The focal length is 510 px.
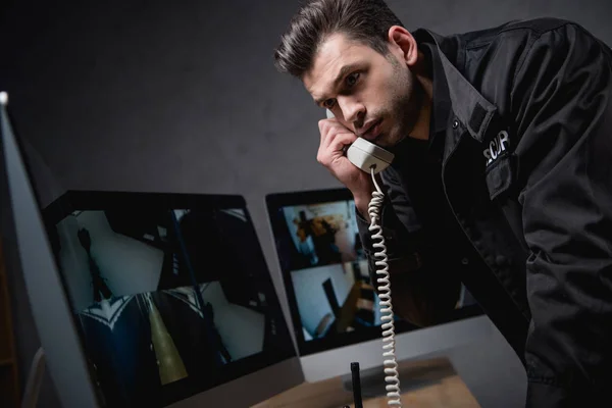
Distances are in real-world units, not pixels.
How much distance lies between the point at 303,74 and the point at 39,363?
94 centimetres

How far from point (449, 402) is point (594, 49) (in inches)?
32.9

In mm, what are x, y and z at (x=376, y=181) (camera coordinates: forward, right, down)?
(1498, 207, -67)

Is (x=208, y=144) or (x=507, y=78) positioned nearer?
(x=507, y=78)

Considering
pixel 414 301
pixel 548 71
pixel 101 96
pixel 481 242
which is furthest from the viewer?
pixel 101 96

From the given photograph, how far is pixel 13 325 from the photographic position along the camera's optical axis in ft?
7.18

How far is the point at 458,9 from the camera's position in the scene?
2158 mm

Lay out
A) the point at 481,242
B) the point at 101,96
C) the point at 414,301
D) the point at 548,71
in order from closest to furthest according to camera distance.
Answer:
1. the point at 548,71
2. the point at 481,242
3. the point at 414,301
4. the point at 101,96

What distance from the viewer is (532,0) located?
212 centimetres

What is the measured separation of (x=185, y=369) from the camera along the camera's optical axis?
1.08m

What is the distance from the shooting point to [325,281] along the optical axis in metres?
1.54

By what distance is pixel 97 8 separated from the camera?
1911mm

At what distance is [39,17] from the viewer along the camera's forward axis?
6.08 feet

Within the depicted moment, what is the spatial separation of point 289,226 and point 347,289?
265 mm

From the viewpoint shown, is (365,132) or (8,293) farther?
(8,293)

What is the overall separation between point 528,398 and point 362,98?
0.78m

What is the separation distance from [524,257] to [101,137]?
1495mm

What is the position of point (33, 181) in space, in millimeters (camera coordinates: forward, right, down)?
(601, -319, -27)

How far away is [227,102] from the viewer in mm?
2092

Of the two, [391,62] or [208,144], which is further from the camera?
[208,144]

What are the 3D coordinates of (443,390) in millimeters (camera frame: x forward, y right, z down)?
(1328, 355, 482)

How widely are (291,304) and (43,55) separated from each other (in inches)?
50.6

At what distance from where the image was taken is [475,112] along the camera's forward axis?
1.09 meters
